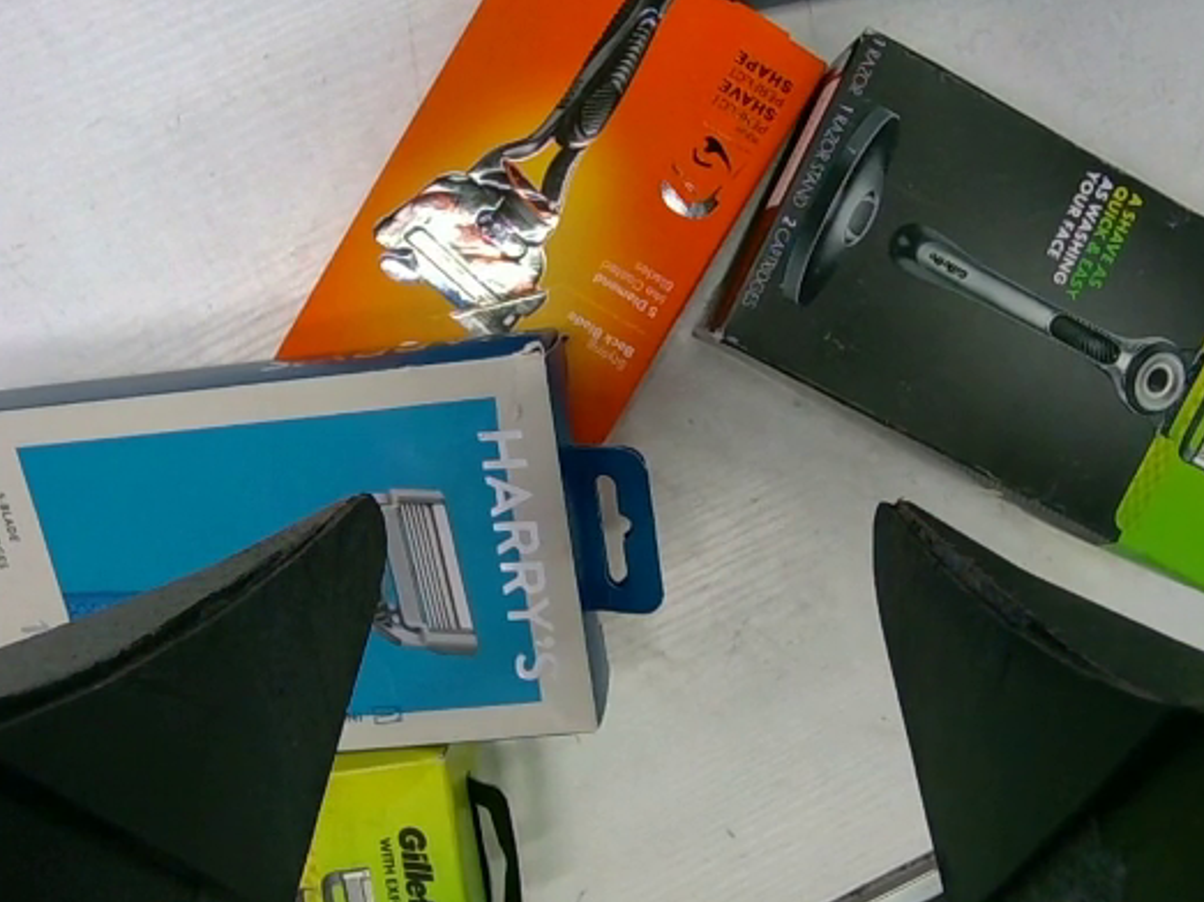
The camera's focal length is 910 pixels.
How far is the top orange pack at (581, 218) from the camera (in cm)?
27.2
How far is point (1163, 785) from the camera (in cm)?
6.6
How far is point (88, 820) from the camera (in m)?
0.073
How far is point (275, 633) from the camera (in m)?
0.108
